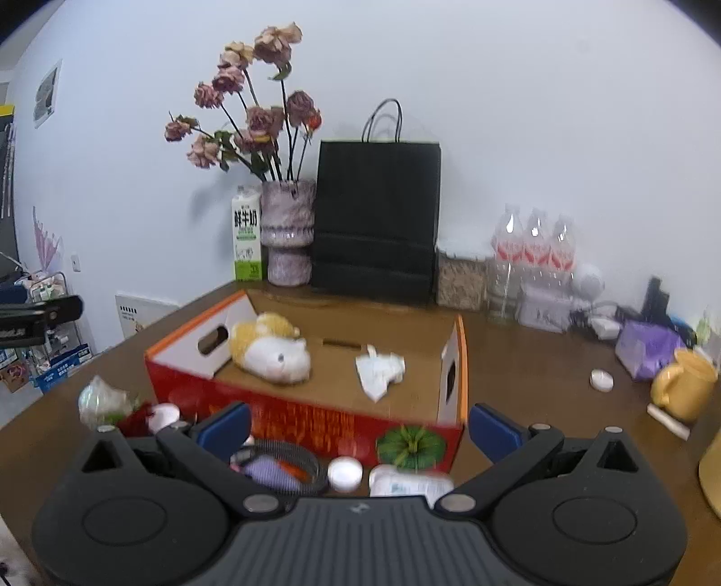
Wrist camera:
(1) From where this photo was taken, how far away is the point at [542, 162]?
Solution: Roughly 58.6 centimetres from the viewpoint.
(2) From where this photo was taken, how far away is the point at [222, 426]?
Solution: Roughly 10.3 centimetres from the viewpoint.
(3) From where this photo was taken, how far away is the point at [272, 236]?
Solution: Roughly 70.6 centimetres from the viewpoint.
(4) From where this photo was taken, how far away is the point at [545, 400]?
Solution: Roughly 38.6 centimetres from the viewpoint.
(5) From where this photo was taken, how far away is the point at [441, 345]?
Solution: Roughly 46.7 centimetres from the viewpoint.
